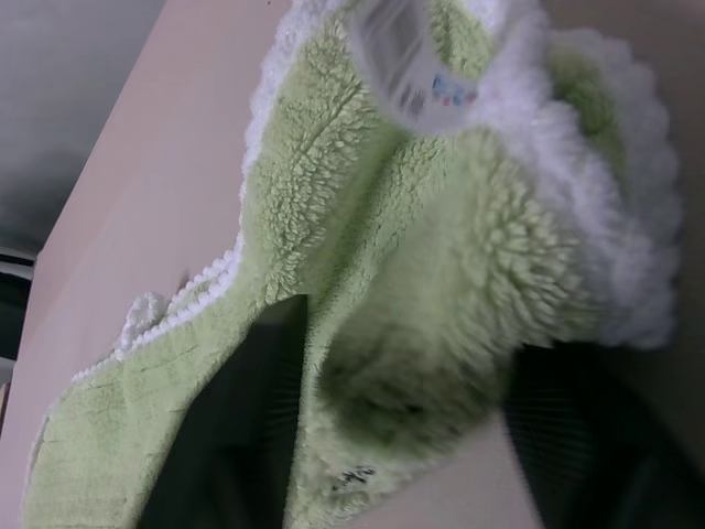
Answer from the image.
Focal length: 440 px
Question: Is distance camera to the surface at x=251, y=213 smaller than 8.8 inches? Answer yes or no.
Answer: yes

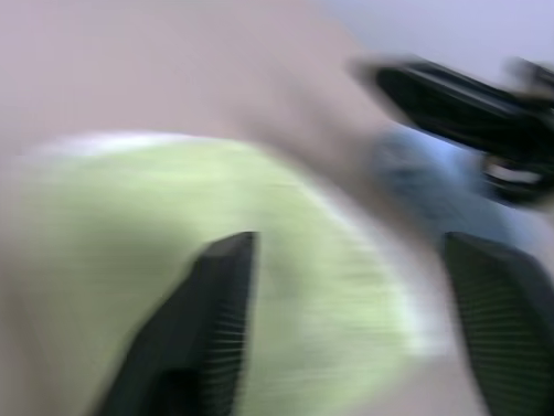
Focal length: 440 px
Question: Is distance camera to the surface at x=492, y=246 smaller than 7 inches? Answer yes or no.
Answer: yes

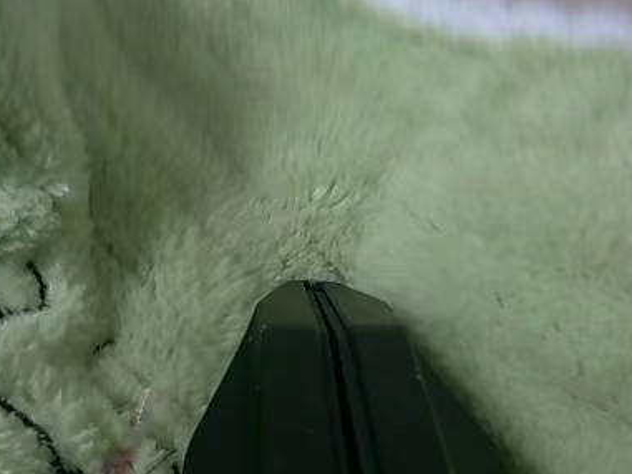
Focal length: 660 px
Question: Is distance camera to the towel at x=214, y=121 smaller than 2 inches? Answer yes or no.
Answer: no

